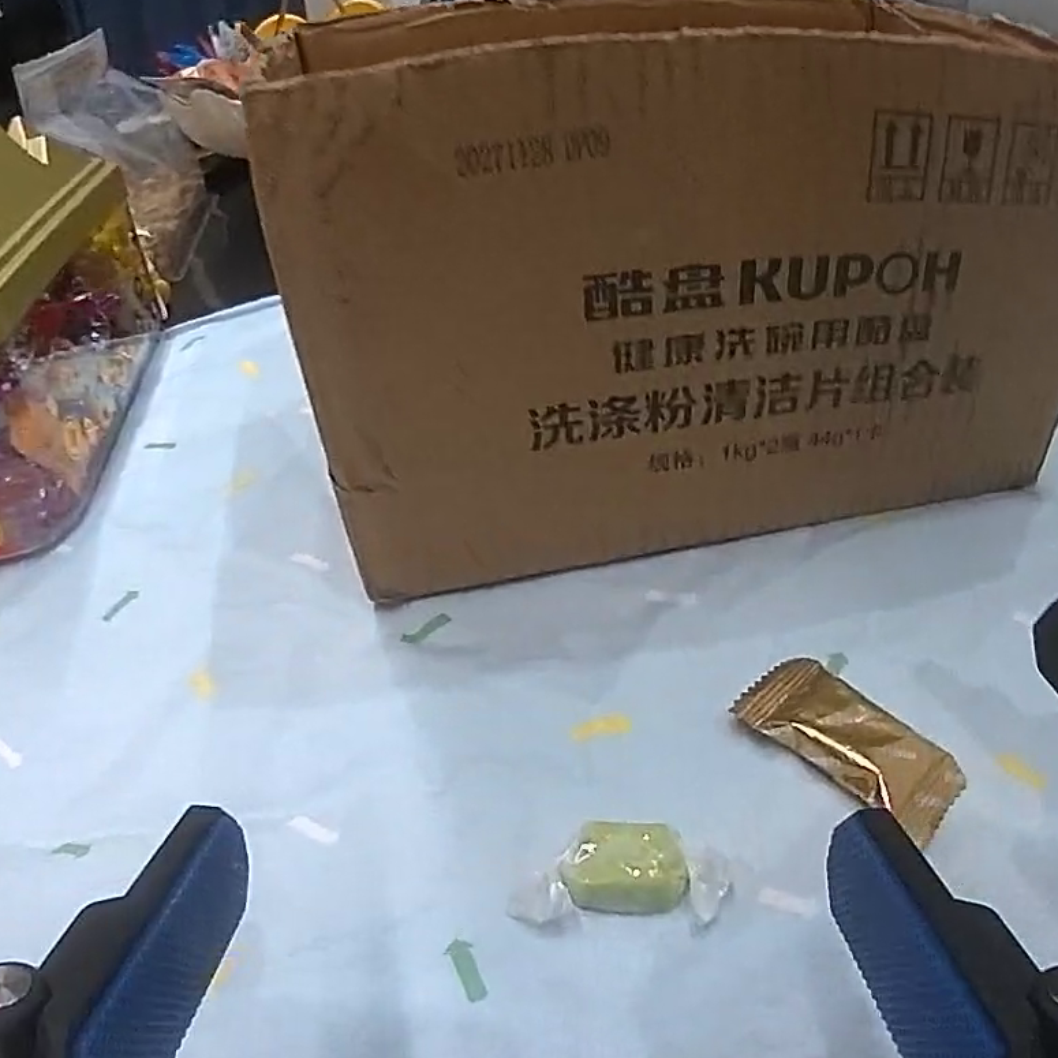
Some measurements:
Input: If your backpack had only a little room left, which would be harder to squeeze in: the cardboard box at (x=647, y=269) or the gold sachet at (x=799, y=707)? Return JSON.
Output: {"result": "the cardboard box"}
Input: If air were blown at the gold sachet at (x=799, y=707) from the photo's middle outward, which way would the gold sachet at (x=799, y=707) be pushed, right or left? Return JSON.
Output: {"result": "right"}
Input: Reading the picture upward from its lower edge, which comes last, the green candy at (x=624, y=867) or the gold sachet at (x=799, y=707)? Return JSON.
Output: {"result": "the gold sachet"}
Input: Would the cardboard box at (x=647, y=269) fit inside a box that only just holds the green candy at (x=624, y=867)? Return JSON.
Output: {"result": "no"}
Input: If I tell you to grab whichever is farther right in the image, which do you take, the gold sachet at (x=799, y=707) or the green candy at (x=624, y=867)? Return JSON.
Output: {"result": "the gold sachet"}
